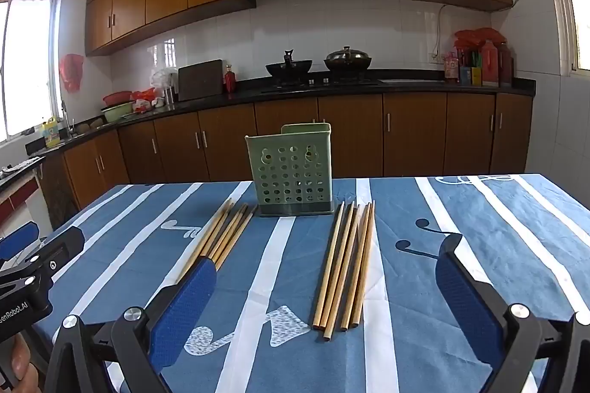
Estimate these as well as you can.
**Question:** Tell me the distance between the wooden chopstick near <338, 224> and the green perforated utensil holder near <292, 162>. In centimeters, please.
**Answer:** The distance is about 11.5cm.

